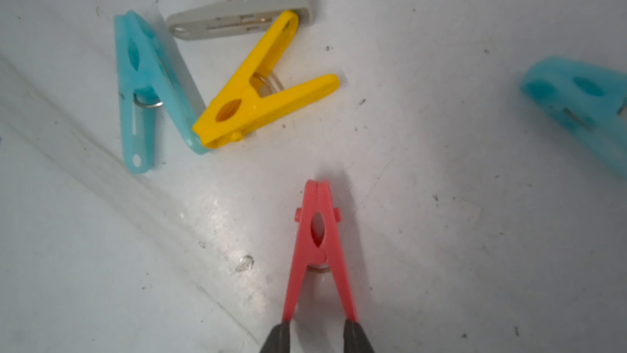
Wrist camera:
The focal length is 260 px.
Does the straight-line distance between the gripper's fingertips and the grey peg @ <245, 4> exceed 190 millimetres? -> Nope
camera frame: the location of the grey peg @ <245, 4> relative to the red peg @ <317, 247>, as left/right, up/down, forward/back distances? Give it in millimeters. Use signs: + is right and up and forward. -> (-28, +87, -1)
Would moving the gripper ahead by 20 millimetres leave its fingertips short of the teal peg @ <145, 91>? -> Yep
